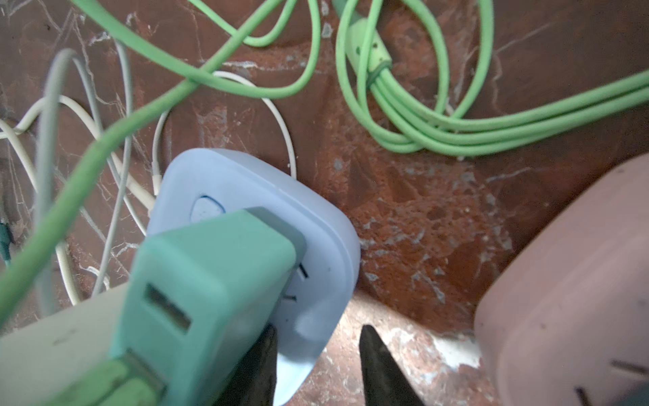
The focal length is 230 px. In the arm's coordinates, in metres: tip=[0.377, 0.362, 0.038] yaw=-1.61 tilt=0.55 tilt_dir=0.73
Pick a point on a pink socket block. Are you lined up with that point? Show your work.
Pink socket block: pixel (562, 281)
Spot straight below the gripper: (313, 335)
Error right in the image ~ 0.075 m
Error up in the image ~ 0.033 m
Image right, in the arm's axes = (cos(yaw), sin(yaw)) = (cos(-1.61), sin(-1.61)) = (-0.039, -0.999)
Image up, in the arm's axes = (-sin(yaw), cos(yaw)) = (0.999, -0.039)
Move = error right * image right + error up * image up = 0.075 * (-0.039, -0.999) + 0.033 * (0.999, -0.039) = (0.030, -0.076) m
Target = tip + move = (0.377, 0.362) + (0.030, -0.076) = (0.407, 0.286) m
Length of the move = sqrt(0.030**2 + (-0.076)**2) = 0.082 m
Lined up (within 0.02 m)? 0.082 >= 0.02, so no
